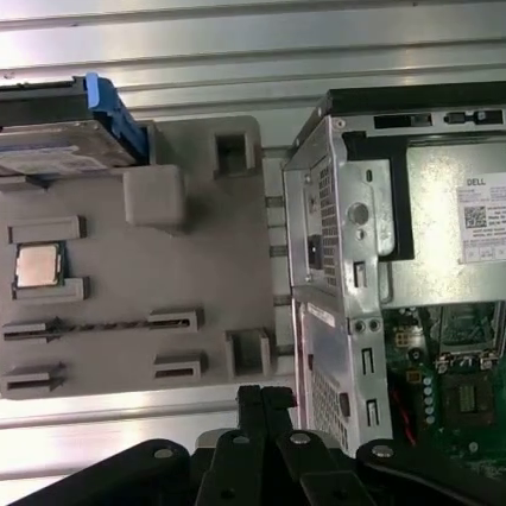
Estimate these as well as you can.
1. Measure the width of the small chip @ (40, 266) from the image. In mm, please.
35 mm
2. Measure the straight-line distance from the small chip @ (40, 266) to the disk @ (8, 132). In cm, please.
16 cm
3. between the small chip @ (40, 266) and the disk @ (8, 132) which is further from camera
the small chip
